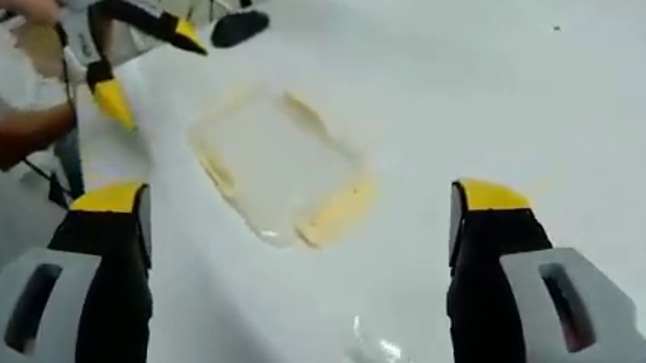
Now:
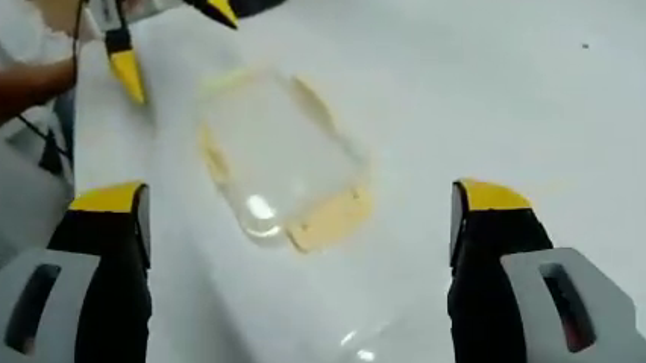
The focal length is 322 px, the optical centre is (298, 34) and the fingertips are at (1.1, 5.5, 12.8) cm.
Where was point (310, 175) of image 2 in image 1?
[310, 178]
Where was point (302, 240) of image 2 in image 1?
[312, 236]
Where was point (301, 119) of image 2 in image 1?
[297, 131]
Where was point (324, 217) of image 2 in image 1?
[329, 214]
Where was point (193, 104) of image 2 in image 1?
[193, 128]
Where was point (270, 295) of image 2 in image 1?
[286, 289]
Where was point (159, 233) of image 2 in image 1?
[163, 241]
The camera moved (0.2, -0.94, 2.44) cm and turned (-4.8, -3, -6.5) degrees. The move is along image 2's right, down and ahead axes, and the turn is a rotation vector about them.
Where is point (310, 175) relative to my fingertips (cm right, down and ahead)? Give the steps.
In image 1: (310, 178)
Lens distortion: too large to triangulate
Depth ≈ 23.4 cm
Right of the camera ≈ 0.9 cm
Down from the camera ≈ 11.0 cm
From the fingertips = (right, down, depth) − fingertips = (0.9, 11.0, 23.4) − (1.1, 5.5, 12.8) = (-0.2, 5.5, 10.6) cm
Between the fingers? no
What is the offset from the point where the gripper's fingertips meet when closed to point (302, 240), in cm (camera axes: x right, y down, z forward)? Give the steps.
In image 1: (312, 236)
Lens distortion: large, but it mostly cancels out here
Corrected for the turn = (312, 236) rotated by (4.8, 3, 6.5) degrees = (307, 202)
Disparity in y = 202 − 240 = -38 px
Pixels from centre = 202 − 34 = 168 px
Depth = (focal length × move down − pixels from centre × move ahead) / disparity = (322 × (-0.94) − 168 × 2.44) / (-38) = (-302.68 − 409.92) / (-38) = -712.6 / (-38) = 18.8 cm
Right of the camera ≈ 0.3 cm
Down from the camera ≈ 14.2 cm
From the fingertips = (right, down, depth) − fingertips = (0.3, 14.2, 18.8) − (1.1, 5.5, 12.8) = (-0.8, 8.7, 6.0) cm
Between the fingers? no
